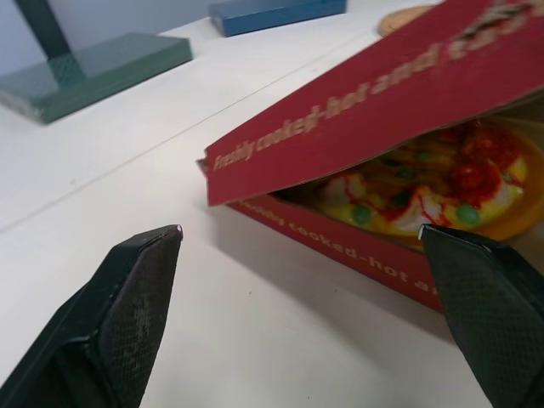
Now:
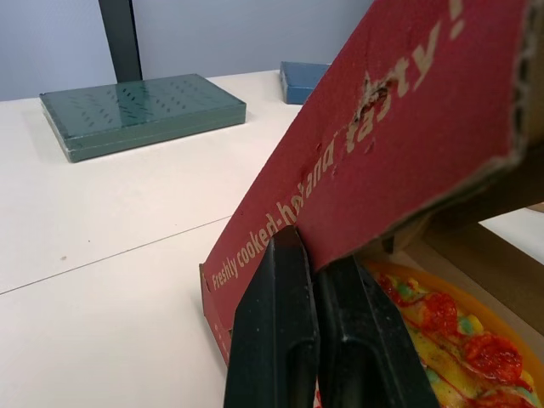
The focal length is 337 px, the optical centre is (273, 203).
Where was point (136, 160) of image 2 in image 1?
[104, 109]
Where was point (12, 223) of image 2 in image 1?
[12, 174]
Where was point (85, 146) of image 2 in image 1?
[53, 105]
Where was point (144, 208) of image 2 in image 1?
[128, 135]
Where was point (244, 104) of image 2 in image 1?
[187, 40]
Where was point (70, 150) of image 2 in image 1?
[39, 112]
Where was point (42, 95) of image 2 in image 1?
out of view
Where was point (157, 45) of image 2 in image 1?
[82, 25]
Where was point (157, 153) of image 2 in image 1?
[122, 100]
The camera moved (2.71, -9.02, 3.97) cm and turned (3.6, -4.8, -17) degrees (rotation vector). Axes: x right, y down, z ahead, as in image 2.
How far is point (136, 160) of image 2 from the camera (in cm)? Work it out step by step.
Same point in image 1: (104, 109)
Lens distortion: small
With the camera's turn undone = (104, 109) rotated by (-3.6, 4.8, 17) degrees = (170, 95)
Disparity in y = 95 - 160 = -65 px
Pixels from centre = 95 - 203 = -108 px
Depth = (focal length * move down - pixels from centre * move ahead) / disparity = (337 * (-9.02) - (-108) * 3.97) / (-65) = (-3039.74 - (-428.76)) / (-65) = -2610.98 / (-65) = 40.2 cm
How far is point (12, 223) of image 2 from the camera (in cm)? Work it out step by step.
Same point in image 1: (12, 174)
Lens distortion: small
With the camera's turn undone = (12, 174) rotated by (-3.6, 4.8, 17) degrees = (72, 130)
Disparity in y = 130 - 223 = -93 px
Pixels from centre = 130 - 203 = -73 px
Depth = (focal length * move down - pixels from centre * move ahead) / disparity = (337 * (-9.02) - (-73) * 3.97) / (-93) = (-3039.74 - (-289.81)) / (-93) = -2749.93 / (-93) = 29.6 cm
